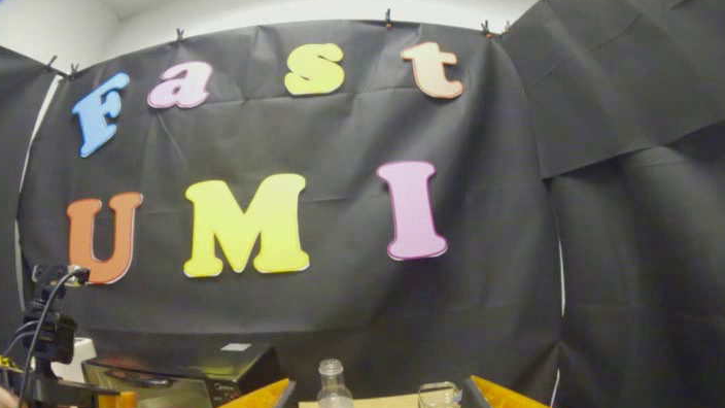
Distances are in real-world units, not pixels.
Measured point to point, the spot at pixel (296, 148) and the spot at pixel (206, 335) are 0.65 m apart.
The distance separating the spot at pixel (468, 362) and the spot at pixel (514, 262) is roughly 0.35 m.
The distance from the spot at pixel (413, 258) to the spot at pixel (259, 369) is 0.52 m.
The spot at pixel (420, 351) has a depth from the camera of 0.80 m.
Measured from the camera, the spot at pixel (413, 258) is 0.87 m away.
